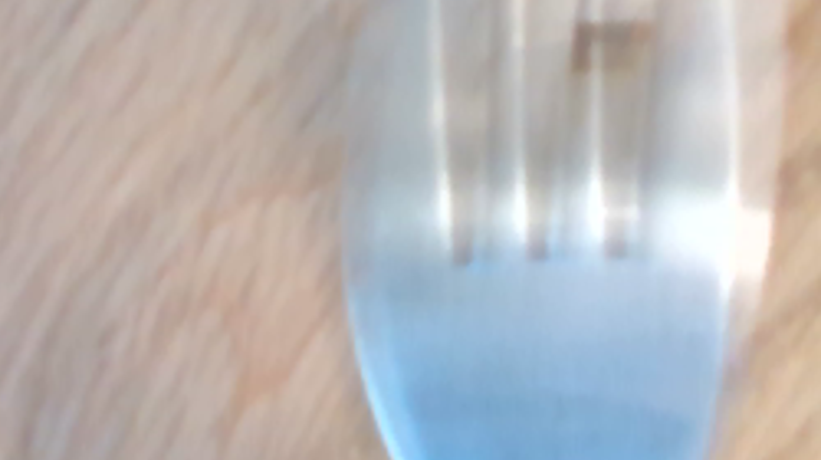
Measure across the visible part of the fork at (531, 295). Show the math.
Actual span ≈ 3.0 cm
Opposite edges: (345, 283), (751, 310)
Span in the image = √((751 − 345)² + (310 − 283)²) = 407 px
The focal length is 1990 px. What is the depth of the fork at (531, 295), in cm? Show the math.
Distance from the camera = focal length × actual span / span in the image = 1990 × 3.0 / 407 = 14.7 cm
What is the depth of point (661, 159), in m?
0.15
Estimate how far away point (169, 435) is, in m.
0.15
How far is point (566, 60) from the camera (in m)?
0.15
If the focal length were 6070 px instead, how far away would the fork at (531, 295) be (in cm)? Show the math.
Distance from the camera = focal length × actual span / span in the image = 6070 × 3.0 / 407 = 44.7 cm
